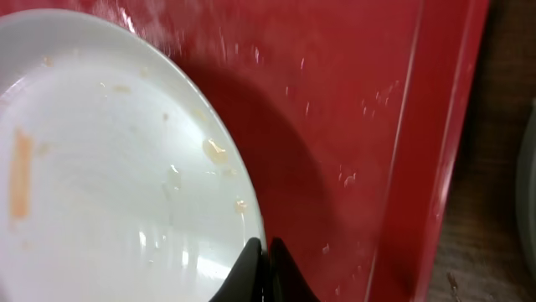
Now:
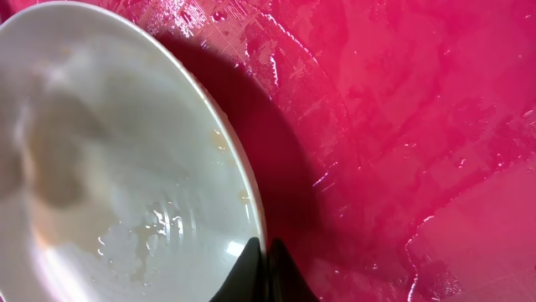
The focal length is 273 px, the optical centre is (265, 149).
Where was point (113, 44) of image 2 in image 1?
[11, 87]
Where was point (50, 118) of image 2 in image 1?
out of view
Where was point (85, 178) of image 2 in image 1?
out of view
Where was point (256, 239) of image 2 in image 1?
on the gripper
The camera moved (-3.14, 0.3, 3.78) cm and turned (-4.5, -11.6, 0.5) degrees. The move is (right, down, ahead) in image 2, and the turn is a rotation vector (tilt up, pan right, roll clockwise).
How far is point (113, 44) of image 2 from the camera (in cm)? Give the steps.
In image 1: (11, 87)
Lens distortion: small
Corrected for the turn = (11, 87) rotated by (4.5, 11.6, -0.5) degrees = (95, 76)
Disparity in y = 76 - 44 = 32 px
Pixels from centre = 76 - 149 = -73 px
Depth = (focal length * move down - pixels from centre * move ahead) / disparity = (273 * 0.3 - (-73) * 3.78) / 32 = (81.9 - (-275.94)) / 32 = 357.84 / 32 = 11.2 cm
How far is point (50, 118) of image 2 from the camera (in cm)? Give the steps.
In image 1: out of view, so can't triangulate
Depth by eye ~ 13.4 cm
